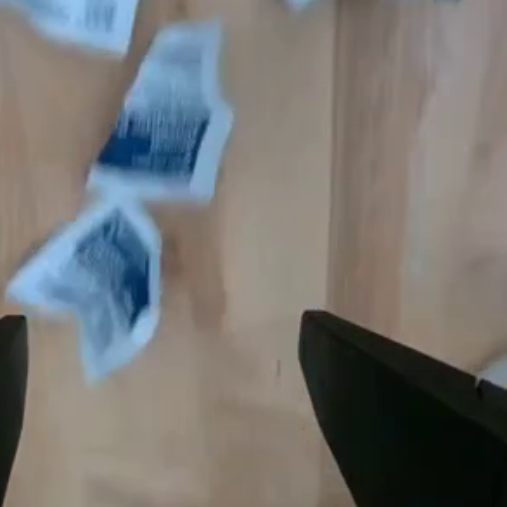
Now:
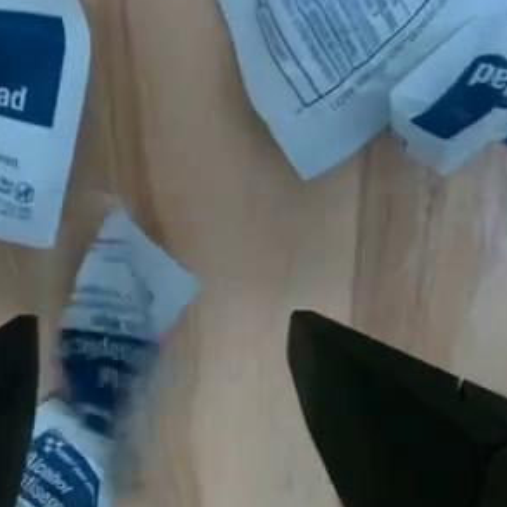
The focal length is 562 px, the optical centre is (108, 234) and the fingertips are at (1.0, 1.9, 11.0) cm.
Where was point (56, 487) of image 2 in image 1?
[116, 261]
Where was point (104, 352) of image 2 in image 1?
[158, 136]
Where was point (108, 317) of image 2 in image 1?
[162, 102]
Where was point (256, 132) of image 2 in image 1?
out of view
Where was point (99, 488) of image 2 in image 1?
[149, 261]
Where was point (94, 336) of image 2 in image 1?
[151, 122]
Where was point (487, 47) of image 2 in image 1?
out of view
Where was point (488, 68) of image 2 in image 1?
out of view
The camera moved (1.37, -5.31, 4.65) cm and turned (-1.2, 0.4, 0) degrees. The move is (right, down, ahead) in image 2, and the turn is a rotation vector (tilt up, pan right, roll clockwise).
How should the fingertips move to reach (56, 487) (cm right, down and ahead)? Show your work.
In image 1: (116, 261)
Lens distortion: small
Without the rotation = (116, 261) rotated by (1.2, -0.4, 0) degrees = (112, 249)
Disparity in y = 249 - 487 = -238 px
Pixels from centre = 249 - 234 = 15 px
Depth = (focal length · move down - pixels from centre · move ahead) / disparity = (562 · (-5.31) - 15 · 4.65) / (-238) = (-2984.22 - 69.75) / (-238) = -3053.97 / (-238) = 12.8 cm
Right of the camera = (x - centre x) · depth / focal length = (56 - 108) · 12.8 / 562 = -1.2 cm
Down from the camera = (y - centre y) · depth / focal length = (487 - 234) · 12.8 / 562 = 5.8 cm
From the fingertips = (right, down, depth) - fingertips = (-1.2, 5.8, 12.8) - (1.0, 1.9, 11.0) = (-2.2, 3.9, 1.8) cm
Would the fingertips close on that exact spot? no
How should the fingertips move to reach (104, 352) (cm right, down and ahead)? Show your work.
In image 1: (158, 136)
Lens distortion: small
Without the rotation = (158, 136) rotated by (1.2, -0.4, 0) degrees = (154, 124)
Disparity in y = 124 - 352 = -228 px
Pixels from centre = 124 - 234 = -110 px
Depth = (focal length · move down - pixels from centre · move ahead) / disparity = (562 · (-5.31) - (-110) · 4.65) / (-228) = (-2984.22 - (-511.5)) / (-228) = -2472.72 / (-228) = 10.8 cm
Right of the camera = (x - centre x) · depth / focal length = (104 - 108) · 10.8 / 562 = -0.1 cm
Down from the camera = (y - centre y) · depth / focal length = (352 - 234) · 10.8 / 562 = 2.3 cm
From the fingertips = (right, down, depth) - fingertips = (-0.1, 2.3, 10.8) - (1.0, 1.9, 11.0) = (-1.1, 0.4, -0.2) cm
Would the fingertips close on that exact spot? yes
